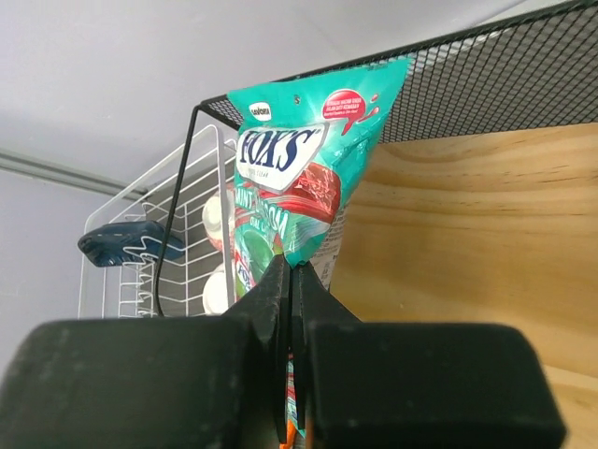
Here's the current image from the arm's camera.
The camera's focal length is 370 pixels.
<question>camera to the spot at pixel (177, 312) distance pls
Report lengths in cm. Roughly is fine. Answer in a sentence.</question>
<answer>Looking through the camera, the spot at pixel (177, 312) is about 62 cm away.</answer>
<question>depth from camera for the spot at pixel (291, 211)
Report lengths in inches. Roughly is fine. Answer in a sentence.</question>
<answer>The spot at pixel (291, 211) has a depth from the camera of 5 in.</answer>
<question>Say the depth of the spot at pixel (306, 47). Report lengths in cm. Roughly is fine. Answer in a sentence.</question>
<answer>From where the picture was taken, the spot at pixel (306, 47) is about 44 cm away.</answer>
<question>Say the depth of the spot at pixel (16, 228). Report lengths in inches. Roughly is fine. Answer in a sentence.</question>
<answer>The distance from the camera to the spot at pixel (16, 228) is 26 in.</answer>
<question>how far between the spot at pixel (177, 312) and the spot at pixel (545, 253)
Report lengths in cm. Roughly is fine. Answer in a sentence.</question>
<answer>Measured in 3D, the distance from the spot at pixel (177, 312) to the spot at pixel (545, 253) is 54 cm.</answer>
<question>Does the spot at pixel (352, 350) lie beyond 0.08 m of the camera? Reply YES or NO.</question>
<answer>NO</answer>
